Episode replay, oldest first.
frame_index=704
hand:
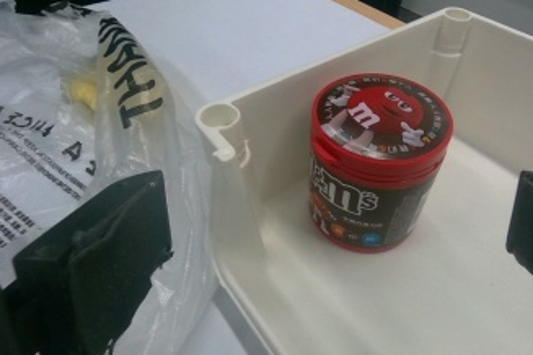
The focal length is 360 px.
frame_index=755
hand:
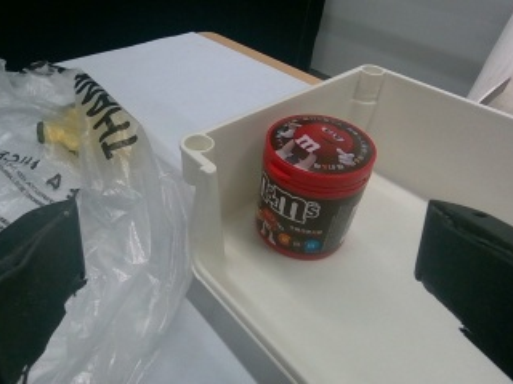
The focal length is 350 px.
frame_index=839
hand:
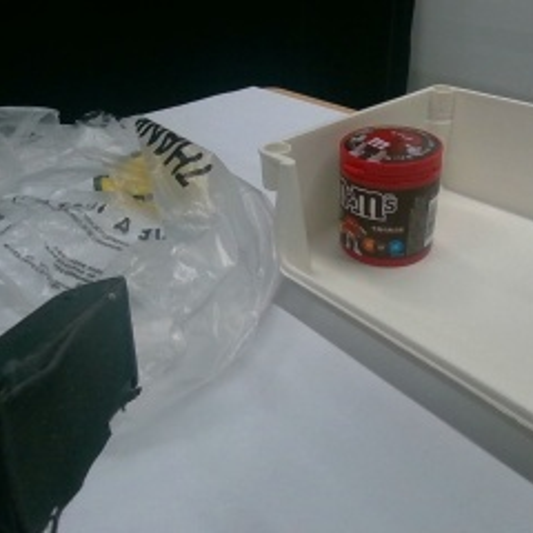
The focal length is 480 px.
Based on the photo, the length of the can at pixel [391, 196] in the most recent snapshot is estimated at 9.0 centimetres.
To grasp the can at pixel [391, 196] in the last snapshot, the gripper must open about 5.9 centimetres.
